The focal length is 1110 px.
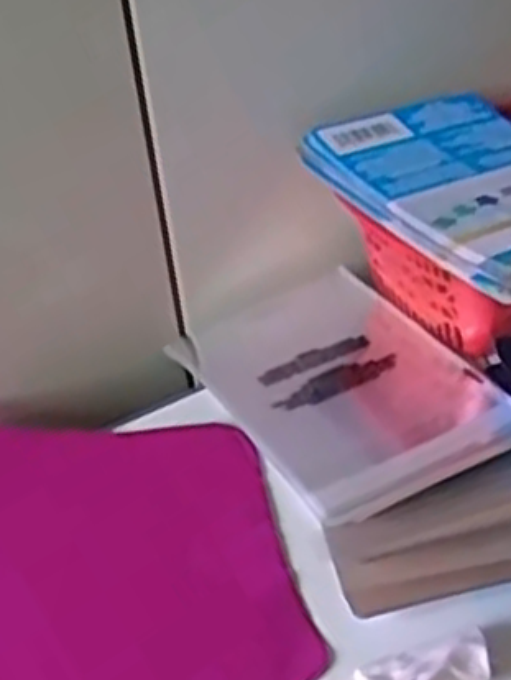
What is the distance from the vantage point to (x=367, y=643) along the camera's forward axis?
46.2cm

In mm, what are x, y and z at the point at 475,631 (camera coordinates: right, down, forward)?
(91, 120, 446)

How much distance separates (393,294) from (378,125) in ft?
0.319

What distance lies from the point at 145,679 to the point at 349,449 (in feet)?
1.093

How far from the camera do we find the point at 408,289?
0.634 m

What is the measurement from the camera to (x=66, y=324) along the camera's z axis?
755 mm

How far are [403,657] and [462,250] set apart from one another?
0.634 feet

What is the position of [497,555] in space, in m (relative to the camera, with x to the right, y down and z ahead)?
(0.109, 0.098, 0.490)

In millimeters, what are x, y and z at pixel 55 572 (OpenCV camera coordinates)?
(-89, 104, 503)

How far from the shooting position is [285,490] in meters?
0.546

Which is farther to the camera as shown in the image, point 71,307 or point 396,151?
point 71,307

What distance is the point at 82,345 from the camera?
75.7cm

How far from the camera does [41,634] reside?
479 mm

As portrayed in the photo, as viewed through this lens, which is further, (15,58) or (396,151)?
(15,58)

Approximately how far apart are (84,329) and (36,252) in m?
0.058

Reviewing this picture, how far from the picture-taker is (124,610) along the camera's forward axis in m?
0.479

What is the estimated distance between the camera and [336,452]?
2.510ft

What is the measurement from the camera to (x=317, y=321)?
2.336ft

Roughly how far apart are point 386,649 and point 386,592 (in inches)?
1.15

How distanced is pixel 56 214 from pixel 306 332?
0.179m
